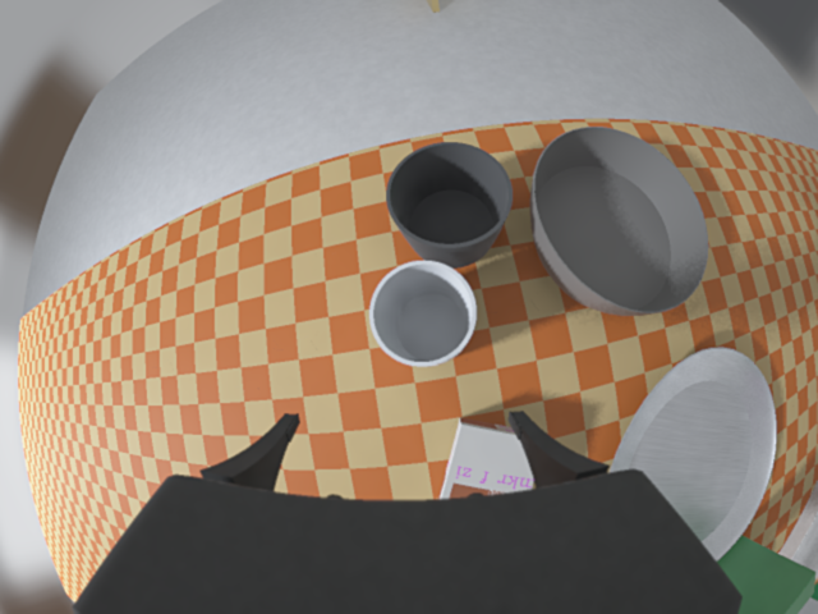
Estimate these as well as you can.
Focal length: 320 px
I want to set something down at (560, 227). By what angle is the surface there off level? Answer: 0°
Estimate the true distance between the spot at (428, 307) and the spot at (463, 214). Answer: 78mm
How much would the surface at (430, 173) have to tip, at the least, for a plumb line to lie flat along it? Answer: 6°
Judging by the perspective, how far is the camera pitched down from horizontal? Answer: 76°
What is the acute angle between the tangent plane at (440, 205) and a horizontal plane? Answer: 0°
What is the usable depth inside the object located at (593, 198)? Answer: 43mm
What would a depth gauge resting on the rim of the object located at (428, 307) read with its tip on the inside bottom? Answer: 55mm
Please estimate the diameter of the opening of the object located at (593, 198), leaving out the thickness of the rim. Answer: 141mm
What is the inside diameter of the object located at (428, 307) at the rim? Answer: 53mm
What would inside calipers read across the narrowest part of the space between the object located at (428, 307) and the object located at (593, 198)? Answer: 57mm
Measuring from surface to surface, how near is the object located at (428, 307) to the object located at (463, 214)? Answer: 10mm
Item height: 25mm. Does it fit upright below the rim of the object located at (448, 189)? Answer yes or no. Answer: Yes
